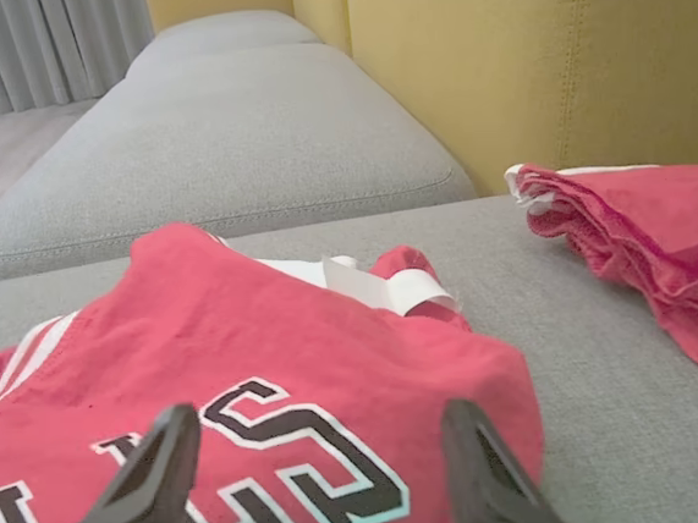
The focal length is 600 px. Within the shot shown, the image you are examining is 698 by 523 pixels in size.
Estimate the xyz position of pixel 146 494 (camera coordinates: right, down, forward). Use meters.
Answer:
(-0.029, 0.033, 0.080)

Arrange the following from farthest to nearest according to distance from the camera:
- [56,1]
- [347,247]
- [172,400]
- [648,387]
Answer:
[56,1] → [347,247] → [648,387] → [172,400]

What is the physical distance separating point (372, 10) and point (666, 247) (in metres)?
1.11

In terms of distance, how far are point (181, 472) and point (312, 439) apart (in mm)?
59

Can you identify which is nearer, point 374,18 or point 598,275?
point 598,275

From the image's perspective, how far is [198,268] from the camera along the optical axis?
209 mm

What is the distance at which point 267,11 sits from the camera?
2.46 metres

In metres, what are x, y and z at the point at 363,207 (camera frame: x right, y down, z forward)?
(0.013, -0.051, 0.603)

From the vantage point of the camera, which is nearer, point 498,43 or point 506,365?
point 506,365

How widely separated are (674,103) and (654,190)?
324 millimetres

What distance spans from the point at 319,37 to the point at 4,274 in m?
1.46

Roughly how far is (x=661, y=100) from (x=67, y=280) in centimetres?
51.4

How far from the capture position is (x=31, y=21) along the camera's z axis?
10.776 feet

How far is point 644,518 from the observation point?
0.18 meters

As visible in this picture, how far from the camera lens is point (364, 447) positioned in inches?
5.75

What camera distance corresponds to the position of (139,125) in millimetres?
831

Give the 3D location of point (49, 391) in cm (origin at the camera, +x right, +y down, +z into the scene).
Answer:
(-9.9, 4.2, 18.9)

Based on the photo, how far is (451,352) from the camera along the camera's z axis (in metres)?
0.19

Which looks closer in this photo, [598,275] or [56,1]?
[598,275]

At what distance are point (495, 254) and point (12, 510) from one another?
0.28 m

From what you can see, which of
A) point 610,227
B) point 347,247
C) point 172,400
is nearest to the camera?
point 172,400

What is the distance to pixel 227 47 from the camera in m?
1.70

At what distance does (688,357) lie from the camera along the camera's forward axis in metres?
0.25
